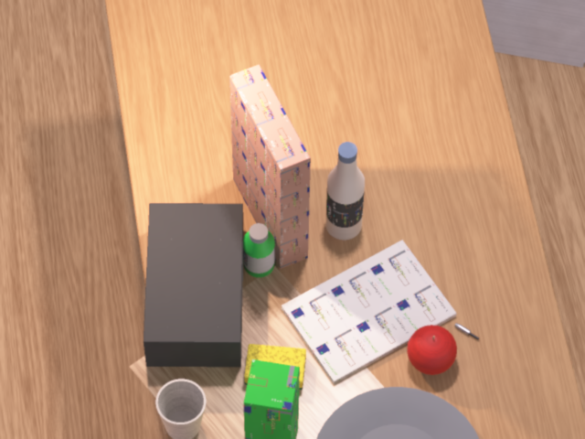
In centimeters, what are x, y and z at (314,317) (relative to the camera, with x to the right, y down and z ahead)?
(3.6, 15.8, 349.4)

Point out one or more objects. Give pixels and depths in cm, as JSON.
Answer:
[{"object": "bottle", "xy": [345, 195], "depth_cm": 345.8}, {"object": "book", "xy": [367, 311], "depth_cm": 350.1}]

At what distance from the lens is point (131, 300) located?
4.207 m

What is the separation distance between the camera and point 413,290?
138.61 inches

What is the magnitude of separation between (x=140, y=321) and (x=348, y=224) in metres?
0.775

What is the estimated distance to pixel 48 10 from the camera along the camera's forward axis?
455.2cm

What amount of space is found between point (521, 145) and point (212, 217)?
1080 millimetres

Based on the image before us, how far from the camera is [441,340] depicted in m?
3.407

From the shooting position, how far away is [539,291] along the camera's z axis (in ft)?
11.594

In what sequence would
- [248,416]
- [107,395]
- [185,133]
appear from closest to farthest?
[248,416]
[185,133]
[107,395]

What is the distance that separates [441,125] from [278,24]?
0.349 m

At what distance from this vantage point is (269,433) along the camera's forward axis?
10.731ft

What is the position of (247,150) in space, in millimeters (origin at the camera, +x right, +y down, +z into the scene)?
(-72, -110, 3451)

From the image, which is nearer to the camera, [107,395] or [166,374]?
[166,374]

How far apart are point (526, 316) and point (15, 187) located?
126.0 cm

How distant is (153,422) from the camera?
407.6 cm

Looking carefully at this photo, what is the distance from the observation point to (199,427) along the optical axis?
3.392 metres

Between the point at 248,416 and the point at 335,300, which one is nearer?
the point at 248,416
